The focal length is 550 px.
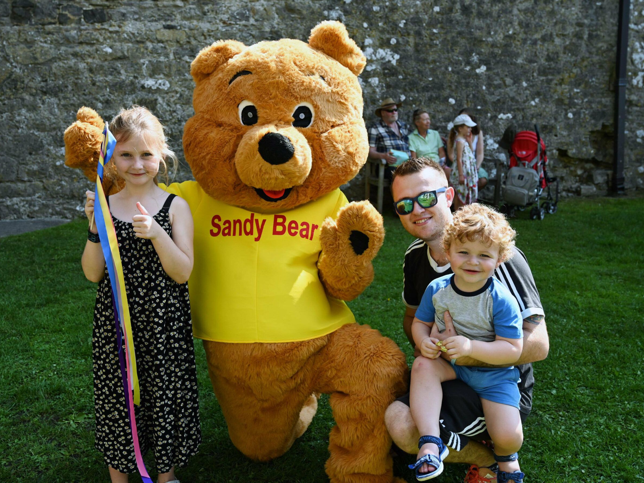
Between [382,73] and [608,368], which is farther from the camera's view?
[382,73]

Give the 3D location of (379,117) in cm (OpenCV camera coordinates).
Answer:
(84, -180, 805)

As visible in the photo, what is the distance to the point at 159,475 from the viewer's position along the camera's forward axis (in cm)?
227

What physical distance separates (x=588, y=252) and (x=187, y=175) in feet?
16.8

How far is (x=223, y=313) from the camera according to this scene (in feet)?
7.51

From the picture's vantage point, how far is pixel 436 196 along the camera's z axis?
7.39 feet

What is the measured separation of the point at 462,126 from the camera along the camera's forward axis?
7739mm

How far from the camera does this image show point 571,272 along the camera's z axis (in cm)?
536

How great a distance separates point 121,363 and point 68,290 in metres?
3.15

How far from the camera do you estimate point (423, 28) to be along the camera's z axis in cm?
837

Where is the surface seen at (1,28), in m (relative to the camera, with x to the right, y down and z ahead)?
(-4.09, -2.72, 7.01)

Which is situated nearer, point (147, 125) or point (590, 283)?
point (147, 125)

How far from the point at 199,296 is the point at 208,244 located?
0.74ft

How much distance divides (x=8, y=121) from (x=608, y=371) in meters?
7.37

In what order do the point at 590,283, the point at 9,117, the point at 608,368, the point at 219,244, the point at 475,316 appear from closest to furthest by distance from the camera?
the point at 475,316 → the point at 219,244 → the point at 608,368 → the point at 590,283 → the point at 9,117

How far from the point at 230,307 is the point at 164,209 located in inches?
18.9

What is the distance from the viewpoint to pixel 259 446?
2.46 metres

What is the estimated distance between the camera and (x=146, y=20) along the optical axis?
290 inches

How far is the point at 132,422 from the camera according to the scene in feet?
6.82

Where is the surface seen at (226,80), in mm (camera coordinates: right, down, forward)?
(-412, -692, 2371)

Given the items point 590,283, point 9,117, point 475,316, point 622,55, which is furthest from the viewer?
point 622,55

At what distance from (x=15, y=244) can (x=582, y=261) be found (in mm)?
6201

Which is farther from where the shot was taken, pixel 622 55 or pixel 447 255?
pixel 622 55
